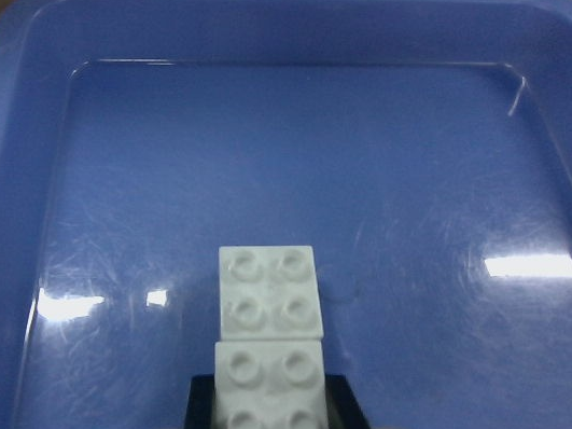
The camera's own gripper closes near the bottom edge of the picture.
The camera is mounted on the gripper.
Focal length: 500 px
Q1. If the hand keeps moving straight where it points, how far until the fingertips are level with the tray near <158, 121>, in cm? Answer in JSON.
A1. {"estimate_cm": 6.9}

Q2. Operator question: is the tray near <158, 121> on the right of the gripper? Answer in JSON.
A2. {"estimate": false}

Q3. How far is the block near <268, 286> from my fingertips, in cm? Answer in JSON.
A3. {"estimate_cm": 4.0}

